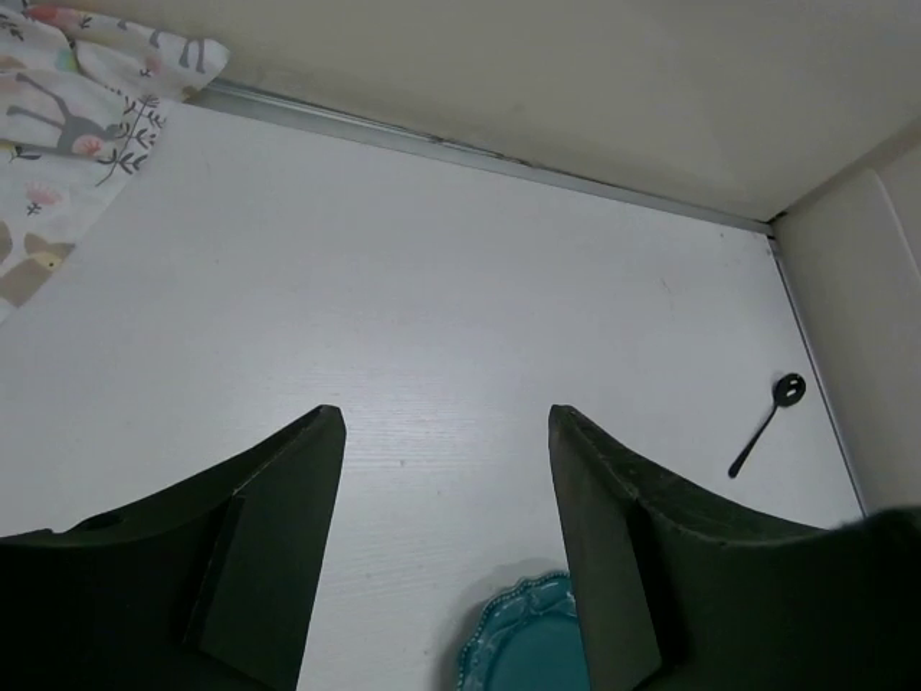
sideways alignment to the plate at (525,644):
5.7 centimeters right
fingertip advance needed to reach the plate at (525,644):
2.3 centimeters
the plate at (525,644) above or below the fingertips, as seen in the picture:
below
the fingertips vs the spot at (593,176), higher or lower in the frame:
lower
